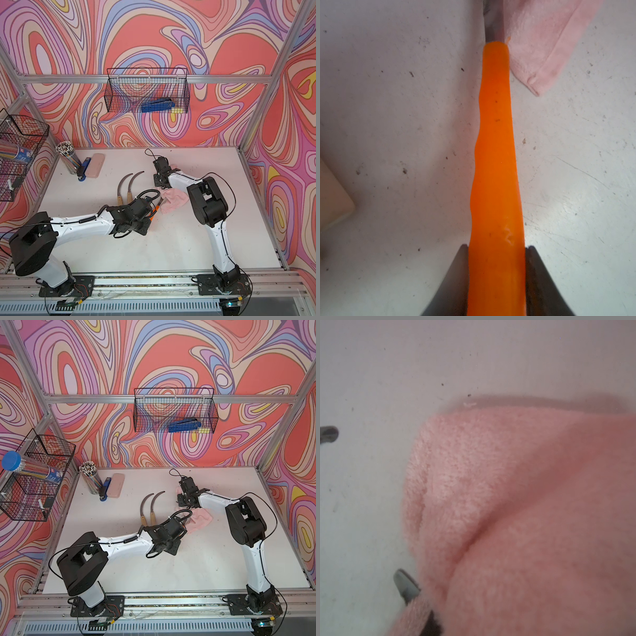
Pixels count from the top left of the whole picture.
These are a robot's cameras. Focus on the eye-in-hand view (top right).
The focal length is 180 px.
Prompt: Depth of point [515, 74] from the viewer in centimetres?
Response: approx. 13.2 cm

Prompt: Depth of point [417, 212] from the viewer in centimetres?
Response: approx. 13.3 cm

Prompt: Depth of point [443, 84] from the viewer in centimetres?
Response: approx. 13.1 cm

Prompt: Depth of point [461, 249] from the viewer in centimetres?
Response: approx. 9.0 cm

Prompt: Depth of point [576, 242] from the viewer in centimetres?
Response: approx. 13.6 cm

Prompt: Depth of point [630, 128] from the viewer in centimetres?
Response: approx. 13.4 cm

